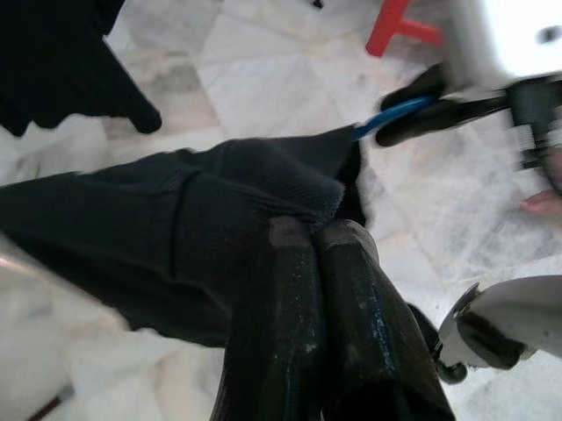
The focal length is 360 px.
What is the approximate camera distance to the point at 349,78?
1033 millimetres

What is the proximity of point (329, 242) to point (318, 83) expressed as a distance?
3.368 ft

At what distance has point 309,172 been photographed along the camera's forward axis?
0.115 meters

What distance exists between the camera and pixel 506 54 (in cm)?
12.2

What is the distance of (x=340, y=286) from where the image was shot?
6.2cm

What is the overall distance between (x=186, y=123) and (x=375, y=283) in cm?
99.1

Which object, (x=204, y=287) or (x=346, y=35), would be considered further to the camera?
(x=346, y=35)

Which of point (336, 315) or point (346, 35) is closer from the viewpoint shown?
point (336, 315)

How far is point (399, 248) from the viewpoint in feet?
2.819

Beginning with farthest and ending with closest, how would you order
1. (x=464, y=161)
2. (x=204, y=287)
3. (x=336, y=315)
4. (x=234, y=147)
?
(x=464, y=161) > (x=234, y=147) > (x=204, y=287) > (x=336, y=315)

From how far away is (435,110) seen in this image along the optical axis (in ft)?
0.604

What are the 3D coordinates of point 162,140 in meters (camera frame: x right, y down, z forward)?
(-0.331, -0.192, 0.960)

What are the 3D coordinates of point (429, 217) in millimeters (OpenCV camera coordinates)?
(365, 17, 885)

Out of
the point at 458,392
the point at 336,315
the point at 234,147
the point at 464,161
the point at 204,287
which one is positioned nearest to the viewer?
the point at 336,315

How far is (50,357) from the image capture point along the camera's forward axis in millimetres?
805

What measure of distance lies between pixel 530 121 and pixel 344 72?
978mm

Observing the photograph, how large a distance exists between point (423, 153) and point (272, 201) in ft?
3.113

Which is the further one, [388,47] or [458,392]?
[388,47]

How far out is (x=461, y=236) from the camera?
0.861 meters

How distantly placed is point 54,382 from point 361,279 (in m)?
0.973

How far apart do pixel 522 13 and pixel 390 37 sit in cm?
99.9

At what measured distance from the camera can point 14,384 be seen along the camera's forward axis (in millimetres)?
792

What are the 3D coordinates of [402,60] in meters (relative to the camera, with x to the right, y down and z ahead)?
(0.357, -0.457, 1.060)
